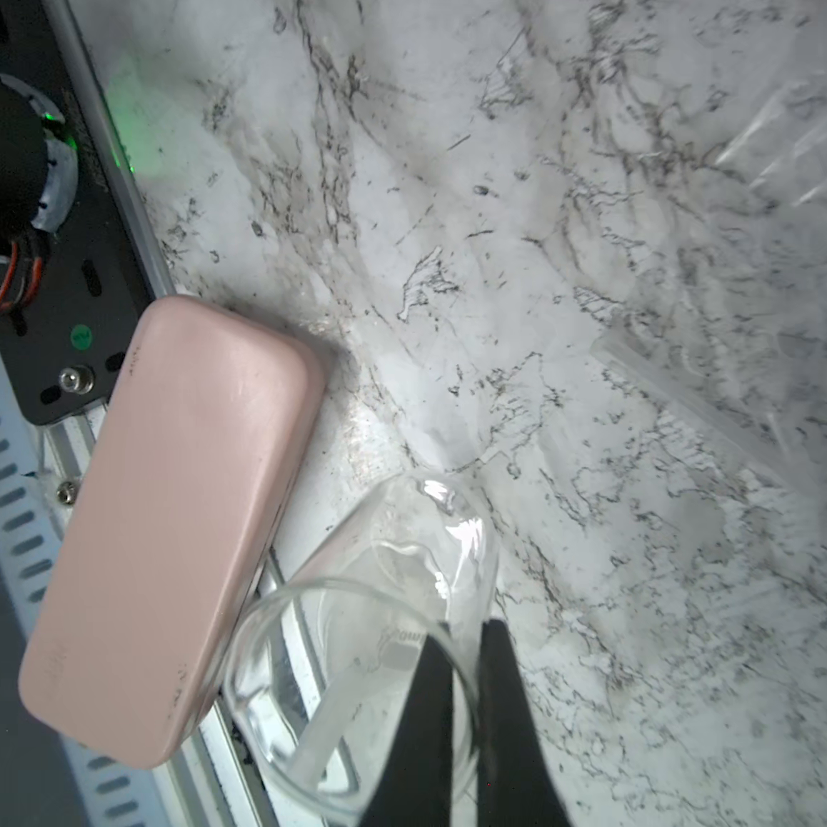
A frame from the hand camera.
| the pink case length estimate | 16.3 centimeters. |
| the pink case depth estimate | 17.5 centimeters. |
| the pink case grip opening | 7.0 centimeters. |
